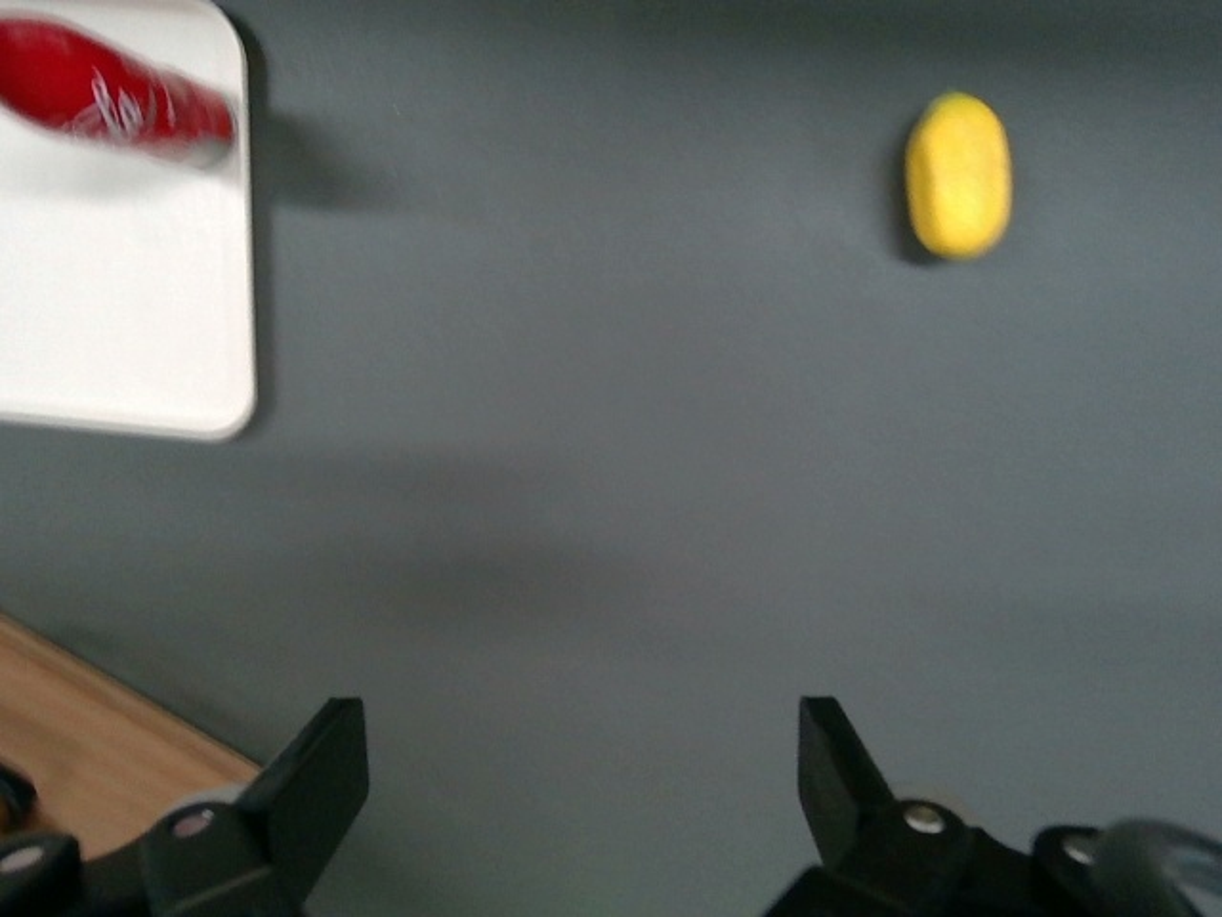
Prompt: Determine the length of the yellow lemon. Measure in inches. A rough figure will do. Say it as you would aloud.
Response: three inches

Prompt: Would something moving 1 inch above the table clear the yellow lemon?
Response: no

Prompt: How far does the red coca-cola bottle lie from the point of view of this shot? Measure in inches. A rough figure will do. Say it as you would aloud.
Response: thirteen inches

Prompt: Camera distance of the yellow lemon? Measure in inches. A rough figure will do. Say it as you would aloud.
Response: fifteen inches

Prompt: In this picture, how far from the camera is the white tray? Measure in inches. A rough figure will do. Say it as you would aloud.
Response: eighteen inches

